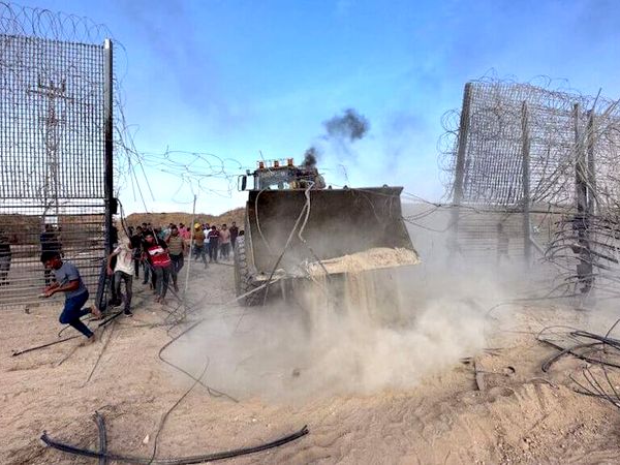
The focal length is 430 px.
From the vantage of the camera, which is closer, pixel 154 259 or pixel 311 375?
pixel 311 375

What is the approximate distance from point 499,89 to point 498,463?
24.2 feet

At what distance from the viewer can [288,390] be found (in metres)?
4.63

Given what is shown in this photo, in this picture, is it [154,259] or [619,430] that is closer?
[619,430]

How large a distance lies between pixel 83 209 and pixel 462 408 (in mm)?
7281

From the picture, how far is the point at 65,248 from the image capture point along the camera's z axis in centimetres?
796

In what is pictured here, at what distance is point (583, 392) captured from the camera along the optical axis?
3928mm

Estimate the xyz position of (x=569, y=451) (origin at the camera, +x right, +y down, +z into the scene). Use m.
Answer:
(1.97, 1.66, 3.22)

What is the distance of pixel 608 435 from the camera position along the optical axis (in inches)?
133

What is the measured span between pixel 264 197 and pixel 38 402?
3.97m

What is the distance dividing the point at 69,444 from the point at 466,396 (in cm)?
347

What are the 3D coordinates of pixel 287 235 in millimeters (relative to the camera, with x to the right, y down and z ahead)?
(-373, 45, 7117)

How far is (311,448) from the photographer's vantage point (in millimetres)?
3390

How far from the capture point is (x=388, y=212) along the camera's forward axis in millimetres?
7239

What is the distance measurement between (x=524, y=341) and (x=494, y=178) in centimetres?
426

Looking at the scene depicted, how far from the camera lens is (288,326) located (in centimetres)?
642

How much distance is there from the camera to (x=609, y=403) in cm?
379

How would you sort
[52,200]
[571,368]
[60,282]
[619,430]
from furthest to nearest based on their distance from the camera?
[52,200] → [60,282] → [571,368] → [619,430]

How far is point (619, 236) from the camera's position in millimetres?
6157

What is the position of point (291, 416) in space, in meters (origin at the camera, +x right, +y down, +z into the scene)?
(-0.17, 1.71, 3.94)

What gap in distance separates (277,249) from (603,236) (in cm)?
515

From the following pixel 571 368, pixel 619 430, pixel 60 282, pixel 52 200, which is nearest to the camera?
pixel 619 430

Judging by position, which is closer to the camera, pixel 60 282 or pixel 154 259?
pixel 60 282
